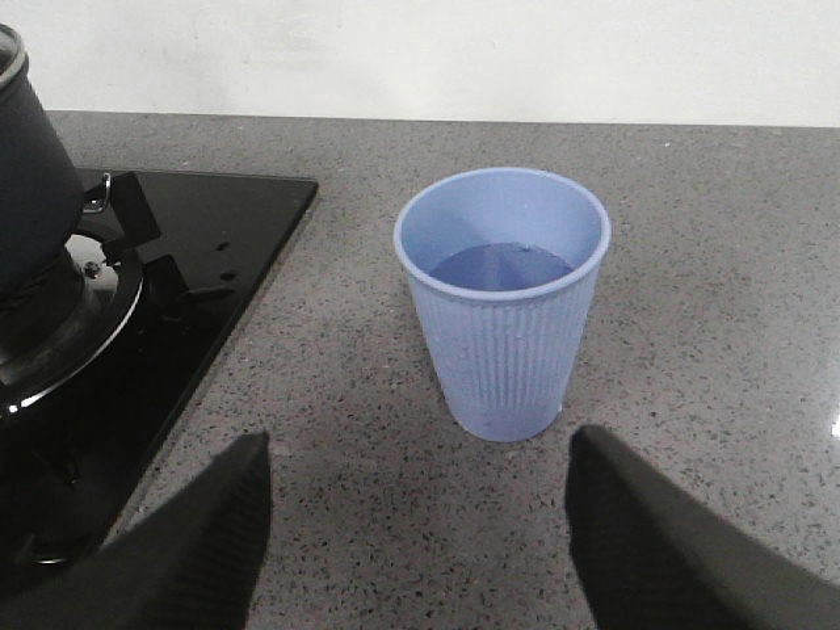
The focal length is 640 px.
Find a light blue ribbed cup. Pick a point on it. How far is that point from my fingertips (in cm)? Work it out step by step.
Where the fingertips would meet: at (428, 475), depth ≈ 11.7 cm
Light blue ribbed cup: at (503, 347), depth ≈ 23.7 cm
Ahead = object depth - fingertip depth = 23.7 - 11.7 = 12.0 cm
Right of the fingertips ≈ 2.8 cm
Down from the fingertips ≈ -1.5 cm
Straight-line distance = √(ahead² + right² + down²) = √(12.0² + 2.8² + (-1.5)²) = 12.4 cm
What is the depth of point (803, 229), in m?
0.390
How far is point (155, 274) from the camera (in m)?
0.409
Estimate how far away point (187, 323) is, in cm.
37.4
